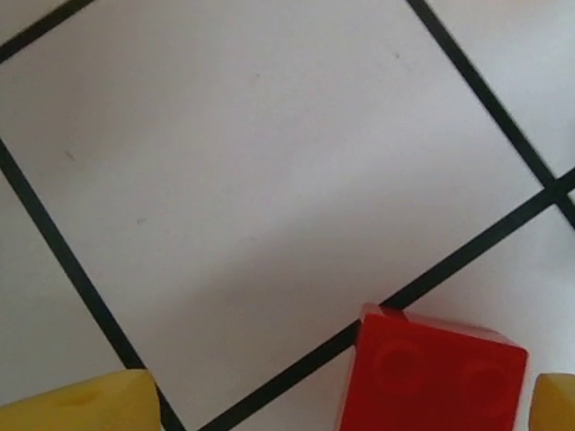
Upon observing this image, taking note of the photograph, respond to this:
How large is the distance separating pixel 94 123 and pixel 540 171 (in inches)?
4.03

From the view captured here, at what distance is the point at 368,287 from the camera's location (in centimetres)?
12.2

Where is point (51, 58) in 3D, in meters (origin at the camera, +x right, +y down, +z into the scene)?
(-0.055, -0.037, 0.133)

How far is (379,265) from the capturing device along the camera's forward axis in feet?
0.401

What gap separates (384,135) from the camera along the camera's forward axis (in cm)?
12.4

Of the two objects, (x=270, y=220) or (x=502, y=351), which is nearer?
(x=502, y=351)

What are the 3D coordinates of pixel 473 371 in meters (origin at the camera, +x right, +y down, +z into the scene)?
(0.034, 0.028, 0.099)

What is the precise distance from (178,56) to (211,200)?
35 mm

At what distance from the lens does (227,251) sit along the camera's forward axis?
12.6 cm

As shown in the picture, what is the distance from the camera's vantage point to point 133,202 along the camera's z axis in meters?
0.129

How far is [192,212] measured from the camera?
12.8cm

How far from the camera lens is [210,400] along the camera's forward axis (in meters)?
0.125

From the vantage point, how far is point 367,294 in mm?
122

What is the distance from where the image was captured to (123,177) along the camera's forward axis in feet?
0.426

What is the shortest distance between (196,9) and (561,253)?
10.0cm

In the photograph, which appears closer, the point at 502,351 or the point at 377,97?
the point at 502,351

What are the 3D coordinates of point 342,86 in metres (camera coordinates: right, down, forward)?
(0.013, -0.030, 0.125)

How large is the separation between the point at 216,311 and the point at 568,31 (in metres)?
0.102

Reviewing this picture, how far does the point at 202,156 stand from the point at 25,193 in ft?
0.137

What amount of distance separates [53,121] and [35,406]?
0.073 m

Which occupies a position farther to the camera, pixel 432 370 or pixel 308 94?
pixel 308 94
